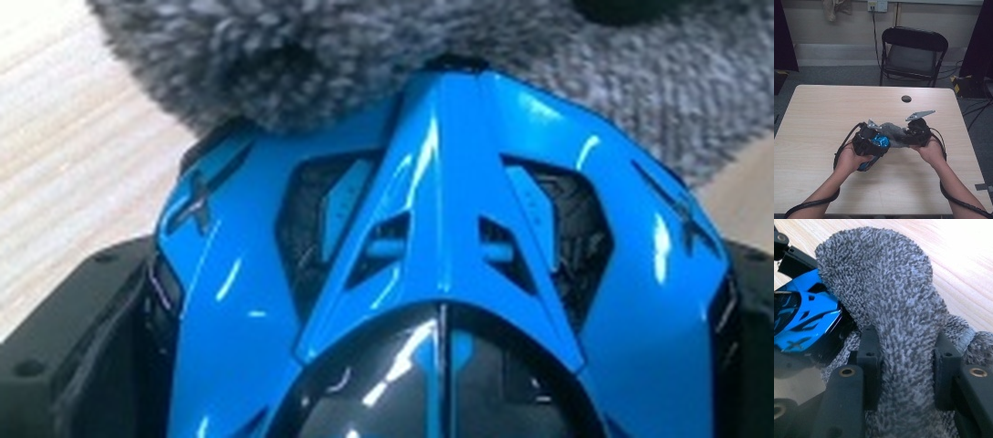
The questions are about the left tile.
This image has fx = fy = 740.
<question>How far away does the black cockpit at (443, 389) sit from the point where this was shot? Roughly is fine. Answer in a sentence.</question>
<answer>Measured from the camera, the black cockpit at (443, 389) is 7 cm away.</answer>
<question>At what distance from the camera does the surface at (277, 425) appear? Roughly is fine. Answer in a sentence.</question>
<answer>From where the picture was taken, the surface at (277, 425) is about 7 cm away.</answer>
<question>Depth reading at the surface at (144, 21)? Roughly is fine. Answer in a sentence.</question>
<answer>From the viewpoint of this photo, the surface at (144, 21) is 8 cm away.</answer>
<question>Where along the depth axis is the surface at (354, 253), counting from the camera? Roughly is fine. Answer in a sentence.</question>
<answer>The surface at (354, 253) sits 7 cm from the camera.</answer>
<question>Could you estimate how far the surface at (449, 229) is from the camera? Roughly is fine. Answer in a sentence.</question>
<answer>Seen from the camera, the surface at (449, 229) lies at a depth of 7 cm.</answer>
